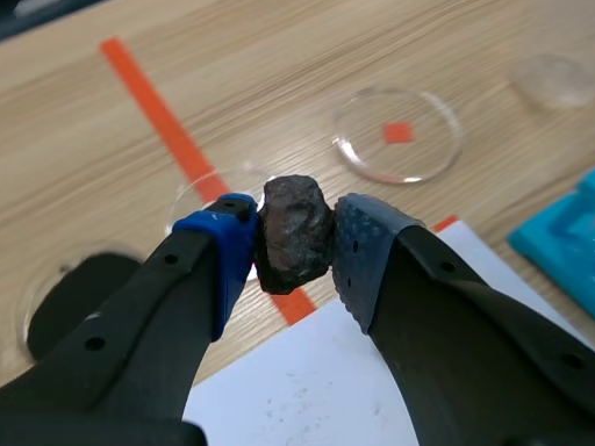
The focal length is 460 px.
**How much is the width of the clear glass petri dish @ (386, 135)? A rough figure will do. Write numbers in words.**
nine centimetres

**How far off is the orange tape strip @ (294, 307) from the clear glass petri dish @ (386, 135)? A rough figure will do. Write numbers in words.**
fifteen centimetres

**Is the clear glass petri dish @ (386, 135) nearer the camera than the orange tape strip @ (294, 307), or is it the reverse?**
the orange tape strip

